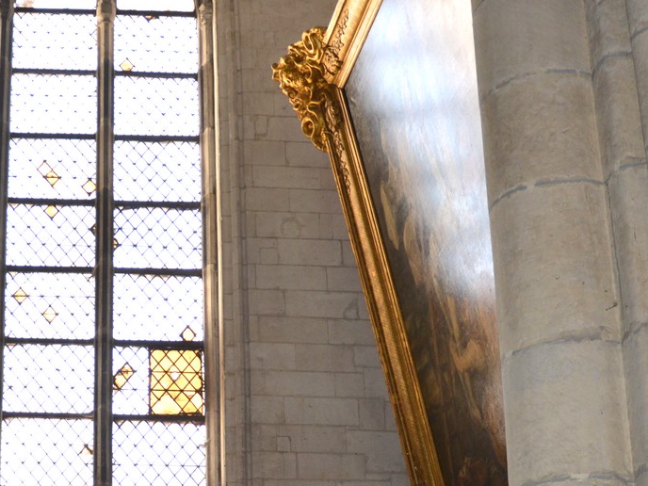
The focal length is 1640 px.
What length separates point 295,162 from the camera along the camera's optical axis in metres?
9.78

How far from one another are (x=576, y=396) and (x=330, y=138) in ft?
14.6

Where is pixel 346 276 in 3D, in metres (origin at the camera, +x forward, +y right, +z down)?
(9.54, 0.12, 0.19)

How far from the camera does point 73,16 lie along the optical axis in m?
10.3

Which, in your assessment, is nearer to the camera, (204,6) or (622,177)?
(622,177)

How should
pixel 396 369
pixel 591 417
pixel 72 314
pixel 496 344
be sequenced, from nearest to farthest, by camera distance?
pixel 591 417
pixel 496 344
pixel 396 369
pixel 72 314

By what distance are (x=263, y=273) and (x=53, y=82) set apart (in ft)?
6.19

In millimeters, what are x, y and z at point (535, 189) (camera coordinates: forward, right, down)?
(3994, 495, -125)

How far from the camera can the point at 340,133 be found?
26.5 ft

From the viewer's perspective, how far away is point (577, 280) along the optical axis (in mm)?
3898

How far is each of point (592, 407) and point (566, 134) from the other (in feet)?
2.23

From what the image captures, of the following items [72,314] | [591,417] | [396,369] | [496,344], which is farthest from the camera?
[72,314]

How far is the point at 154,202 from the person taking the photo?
9846mm

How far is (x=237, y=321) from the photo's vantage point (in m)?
9.31

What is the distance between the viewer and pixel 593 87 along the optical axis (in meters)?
4.11

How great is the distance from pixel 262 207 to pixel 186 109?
0.98m

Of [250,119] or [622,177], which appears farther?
[250,119]

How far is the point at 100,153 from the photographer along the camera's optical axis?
990cm

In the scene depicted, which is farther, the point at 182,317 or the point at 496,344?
the point at 182,317

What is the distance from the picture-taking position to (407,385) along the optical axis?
7772mm

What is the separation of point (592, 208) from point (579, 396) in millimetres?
468

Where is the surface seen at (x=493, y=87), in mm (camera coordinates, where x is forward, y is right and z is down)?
(4189, 414, -386)

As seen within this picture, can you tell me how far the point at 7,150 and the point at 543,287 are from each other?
641 centimetres
